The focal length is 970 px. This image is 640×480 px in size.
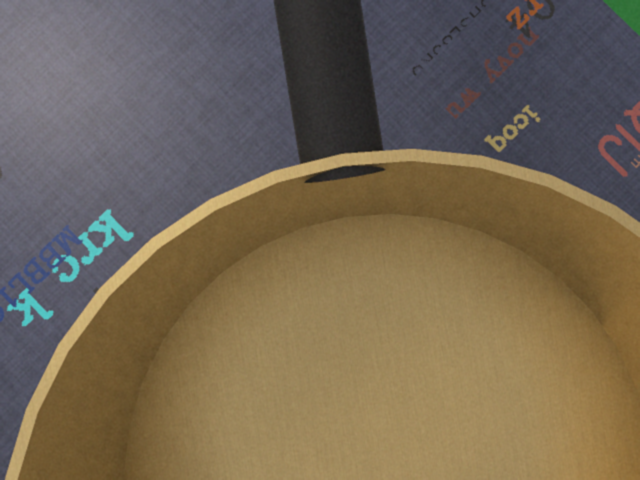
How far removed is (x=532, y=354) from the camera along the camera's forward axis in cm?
34.6

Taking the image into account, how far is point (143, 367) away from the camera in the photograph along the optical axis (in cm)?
33.9

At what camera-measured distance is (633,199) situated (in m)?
0.35

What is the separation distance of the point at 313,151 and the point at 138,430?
0.15 meters

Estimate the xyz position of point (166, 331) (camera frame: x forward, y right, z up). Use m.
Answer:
(0.345, -0.055, -0.032)

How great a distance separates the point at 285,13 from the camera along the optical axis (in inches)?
9.48

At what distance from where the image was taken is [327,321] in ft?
1.14

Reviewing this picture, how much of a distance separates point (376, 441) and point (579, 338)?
8.1 cm

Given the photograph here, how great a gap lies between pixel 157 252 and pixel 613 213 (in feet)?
0.37

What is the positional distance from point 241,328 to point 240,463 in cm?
4.8

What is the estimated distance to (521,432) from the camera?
1.130ft

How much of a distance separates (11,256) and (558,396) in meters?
0.20

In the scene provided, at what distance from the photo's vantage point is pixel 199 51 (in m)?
0.36

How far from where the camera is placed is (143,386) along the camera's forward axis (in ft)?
1.15

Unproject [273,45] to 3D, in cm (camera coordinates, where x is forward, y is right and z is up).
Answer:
(36.0, -1.7, 7.2)

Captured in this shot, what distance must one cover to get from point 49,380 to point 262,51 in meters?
0.17

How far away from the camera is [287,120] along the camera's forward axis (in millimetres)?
358

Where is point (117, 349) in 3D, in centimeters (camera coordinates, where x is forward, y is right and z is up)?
(28.9, -6.0, -3.3)
